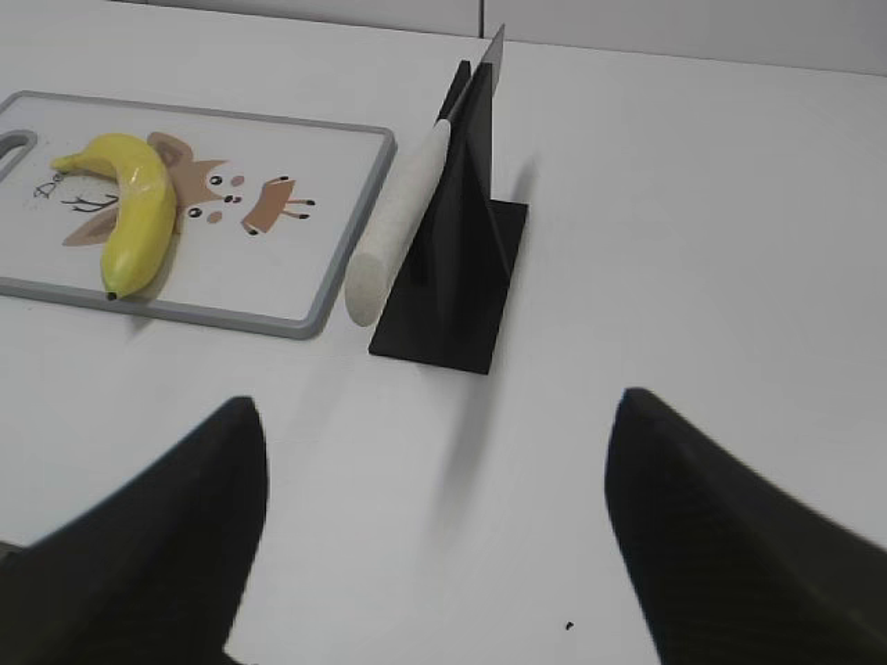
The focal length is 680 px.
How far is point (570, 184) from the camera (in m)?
0.524
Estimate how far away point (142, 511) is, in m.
0.082
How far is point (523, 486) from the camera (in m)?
0.371
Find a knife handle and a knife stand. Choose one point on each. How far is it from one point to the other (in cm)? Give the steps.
Knife handle: at (395, 222), depth ≈ 29.5 cm
Knife stand: at (464, 263), depth ≈ 43.3 cm
Offset in the image plane ≈ 3.5 cm
Depth offset = 43.3 − 29.5 = 13.8 cm
Distance = √(offset in the image plane² + depth offset²) = √(3.5² + 13.8²) = 14.2 cm
